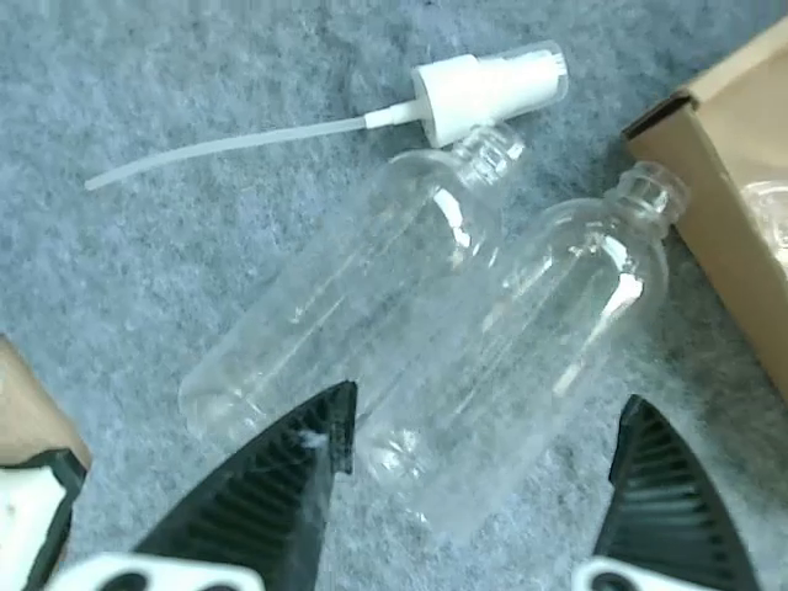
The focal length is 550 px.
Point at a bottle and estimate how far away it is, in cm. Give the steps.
Location: (450, 448)
Opposite edges: (403, 500), (672, 175)
Size in the image = √((672 − 403)² + (500 − 175)²) = 422 px
True size ≈ 12.5 cm
Distance from the camera = focal length × true size ÷ size in the image = 550 × 12.5 ÷ 422 = 16.3 cm
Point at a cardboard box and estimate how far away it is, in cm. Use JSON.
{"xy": [731, 147], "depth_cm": 17.0}
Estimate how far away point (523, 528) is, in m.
0.176
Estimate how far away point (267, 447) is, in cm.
10.1
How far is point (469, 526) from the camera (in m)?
0.176
